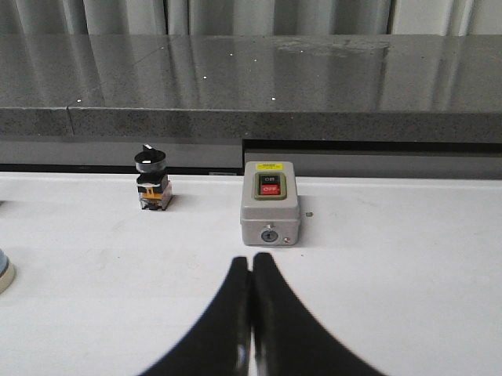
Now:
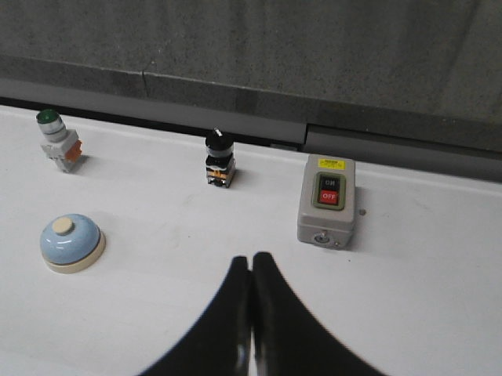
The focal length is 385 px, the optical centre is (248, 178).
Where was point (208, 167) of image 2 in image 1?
[139, 186]
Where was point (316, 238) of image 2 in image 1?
[263, 236]
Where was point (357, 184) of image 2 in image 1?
[300, 192]
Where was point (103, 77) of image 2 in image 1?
[24, 118]
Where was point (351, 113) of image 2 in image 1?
[281, 121]
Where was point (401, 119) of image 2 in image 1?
[330, 121]
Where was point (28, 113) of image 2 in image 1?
out of view
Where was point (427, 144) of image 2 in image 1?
[359, 147]
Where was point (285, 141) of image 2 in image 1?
[224, 167]
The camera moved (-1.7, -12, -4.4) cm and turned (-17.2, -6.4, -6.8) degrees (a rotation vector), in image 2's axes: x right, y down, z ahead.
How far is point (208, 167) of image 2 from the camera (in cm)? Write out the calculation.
In image 1: (139, 186)
Lens distortion: small
Corrected for the turn = (139, 186) rotated by (17.2, 6.4, 6.8) degrees = (187, 58)
Parallax in y = 58 − 167 = -109 px
Pixels from centre = 58 − 178 = -120 px
Depth = (focal length × move down − pixels from centre × move ahead) / parallax = (385 × (-12) − (-120) × (-4.4)) / (-109) = (-4620 − 528) / (-109) = -5148 / (-109) = 47.2 cm
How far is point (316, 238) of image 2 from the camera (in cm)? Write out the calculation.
In image 1: (263, 236)
Lens distortion: small
Corrected for the turn = (263, 236) rotated by (17.2, 6.4, 6.8) degrees = (307, 124)
Parallax in y = 124 − 238 = -114 px
Pixels from centre = 124 − 178 = -54 px
Depth = (focal length × move down − pixels from centre × move ahead) / parallax = (385 × (-12) − (-54) × (-4.4)) / (-114) = (-4620 − 237.6) / (-114) = -4857.6 / (-114) = 42.6 cm
